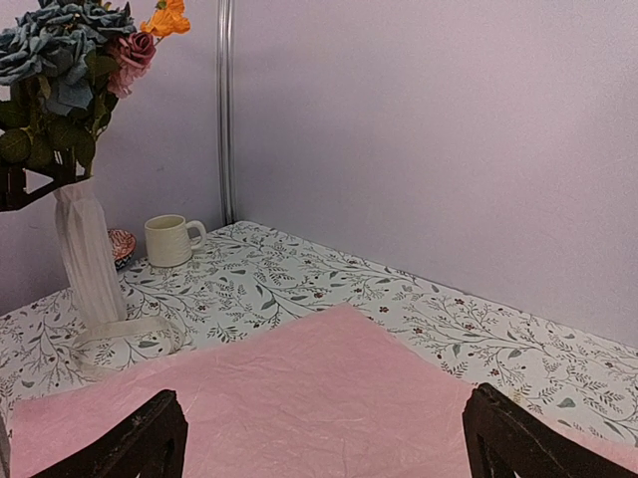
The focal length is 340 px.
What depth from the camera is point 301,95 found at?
68.6 centimetres

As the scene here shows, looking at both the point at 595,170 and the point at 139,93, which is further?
the point at 139,93

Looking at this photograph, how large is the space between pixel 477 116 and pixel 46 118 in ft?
1.96

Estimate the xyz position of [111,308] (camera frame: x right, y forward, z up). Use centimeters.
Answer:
(-31.9, 44.4, -10.8)

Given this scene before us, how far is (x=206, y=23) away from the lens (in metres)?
0.70

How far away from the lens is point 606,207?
1.300ft

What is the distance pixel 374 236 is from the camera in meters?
0.69

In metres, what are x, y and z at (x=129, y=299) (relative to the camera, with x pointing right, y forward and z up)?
(-0.347, 0.543, -0.112)

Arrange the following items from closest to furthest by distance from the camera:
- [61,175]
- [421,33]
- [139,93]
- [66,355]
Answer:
[61,175] → [66,355] → [421,33] → [139,93]

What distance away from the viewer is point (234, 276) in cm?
64.2

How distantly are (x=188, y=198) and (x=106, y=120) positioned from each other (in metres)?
0.46

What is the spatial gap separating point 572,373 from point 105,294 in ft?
2.32

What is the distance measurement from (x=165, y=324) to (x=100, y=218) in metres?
0.19

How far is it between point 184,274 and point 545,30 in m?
0.77

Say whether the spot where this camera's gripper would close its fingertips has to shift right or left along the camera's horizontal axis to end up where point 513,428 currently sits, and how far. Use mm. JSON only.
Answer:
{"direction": "right", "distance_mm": 48}

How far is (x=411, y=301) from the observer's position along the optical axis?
22.70 inches

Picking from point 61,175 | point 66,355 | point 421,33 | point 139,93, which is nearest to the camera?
point 61,175

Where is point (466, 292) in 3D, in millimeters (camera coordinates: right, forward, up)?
(275, 596, -104)

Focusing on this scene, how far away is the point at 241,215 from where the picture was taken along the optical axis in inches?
36.62

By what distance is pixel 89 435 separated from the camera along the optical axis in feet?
0.91

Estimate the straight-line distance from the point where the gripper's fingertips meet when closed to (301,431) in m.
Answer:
0.28

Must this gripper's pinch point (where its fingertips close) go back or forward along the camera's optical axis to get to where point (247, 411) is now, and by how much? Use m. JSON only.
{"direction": "forward", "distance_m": 0.253}

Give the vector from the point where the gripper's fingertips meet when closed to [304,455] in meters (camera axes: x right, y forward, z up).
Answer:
(-0.018, 0.204, -0.171)

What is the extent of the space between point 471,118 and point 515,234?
208 millimetres

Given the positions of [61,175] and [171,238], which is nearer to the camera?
[61,175]

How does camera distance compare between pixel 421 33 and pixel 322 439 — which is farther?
pixel 421 33

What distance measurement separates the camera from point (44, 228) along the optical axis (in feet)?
1.76
